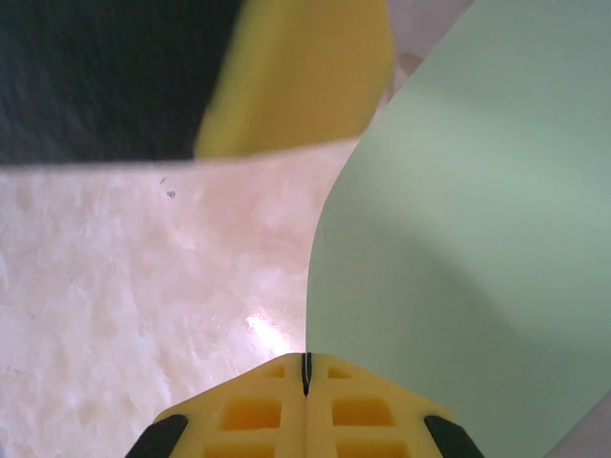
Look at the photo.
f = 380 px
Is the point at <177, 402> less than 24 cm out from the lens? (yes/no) Yes
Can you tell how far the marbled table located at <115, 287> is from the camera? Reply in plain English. The marbled table located at <115, 287> appears at a camera distance of 18.8 cm.
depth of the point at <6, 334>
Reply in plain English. The z-distance from the camera to the point at <6, 334> is 22.4 cm.
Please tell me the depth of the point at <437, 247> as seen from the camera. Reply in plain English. The scene depth at the point at <437, 247> is 12.3 cm.
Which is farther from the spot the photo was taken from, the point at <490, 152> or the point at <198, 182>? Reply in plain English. Of the point at <490, 152> and the point at <198, 182>, the one with the larger depth is the point at <198, 182>.
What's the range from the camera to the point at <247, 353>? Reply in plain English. The picture puts the point at <247, 353> at a depth of 14.8 cm.
